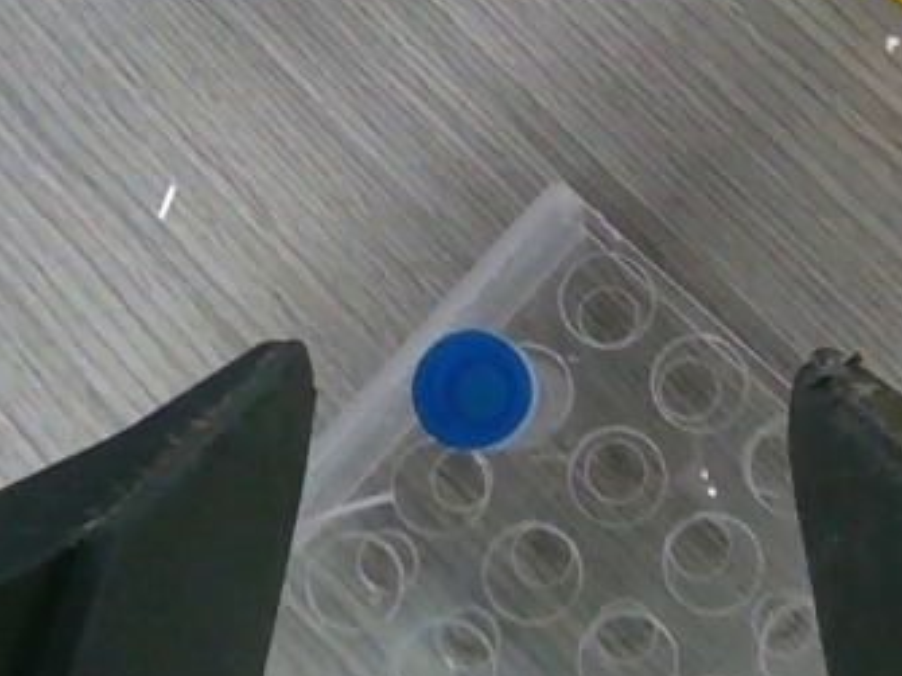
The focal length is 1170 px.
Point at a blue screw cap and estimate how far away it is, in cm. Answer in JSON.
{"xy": [472, 378], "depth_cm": 12.3}
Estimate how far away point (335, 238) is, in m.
0.215
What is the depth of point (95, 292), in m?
0.215
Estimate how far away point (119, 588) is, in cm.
8.7
